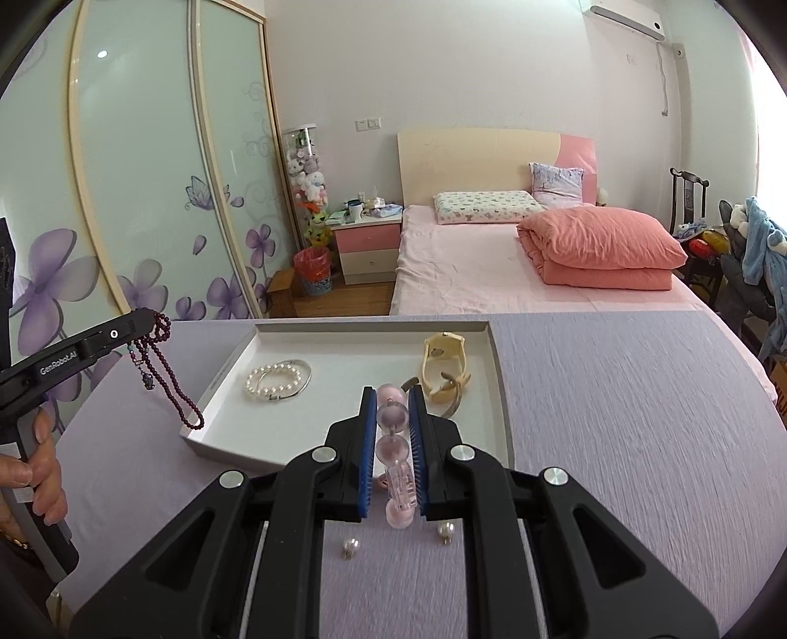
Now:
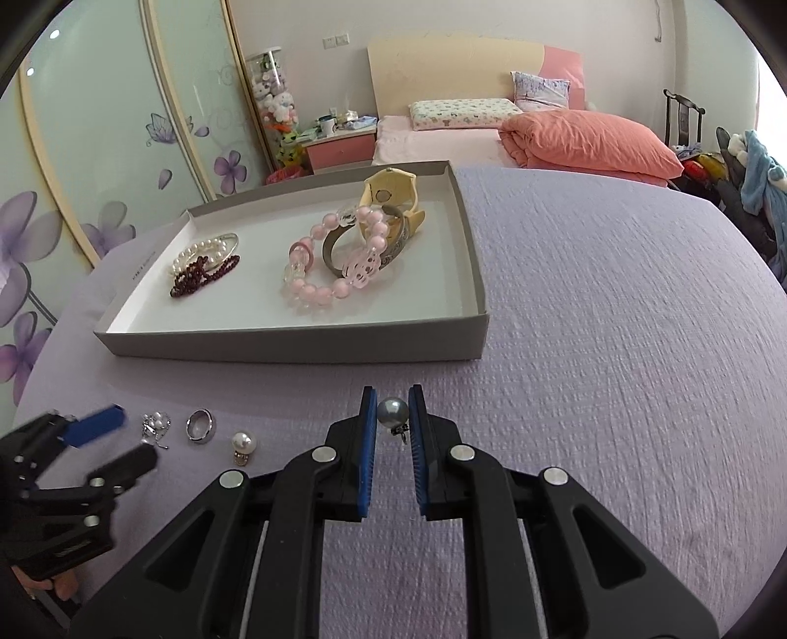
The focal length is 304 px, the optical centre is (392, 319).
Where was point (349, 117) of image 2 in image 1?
[377, 204]
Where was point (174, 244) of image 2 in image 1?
[243, 356]
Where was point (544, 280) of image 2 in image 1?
[552, 430]
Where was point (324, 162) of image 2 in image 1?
[350, 247]
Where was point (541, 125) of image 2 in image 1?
[558, 229]
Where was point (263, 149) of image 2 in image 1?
[292, 225]
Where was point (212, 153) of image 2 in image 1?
[245, 224]
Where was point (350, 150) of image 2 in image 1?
[376, 238]
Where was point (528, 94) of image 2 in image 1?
[545, 186]
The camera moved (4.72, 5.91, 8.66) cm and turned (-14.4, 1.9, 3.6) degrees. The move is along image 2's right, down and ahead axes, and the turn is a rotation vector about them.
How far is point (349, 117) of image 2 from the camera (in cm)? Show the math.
Match in image 1: (377, 204)
Lens distortion: too large to triangulate
Depth by eye ≈ 163.5 cm
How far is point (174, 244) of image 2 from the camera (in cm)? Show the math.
Match in image 1: (243, 356)
Lens distortion: too large to triangulate
Depth by eye ≈ 29.0 cm
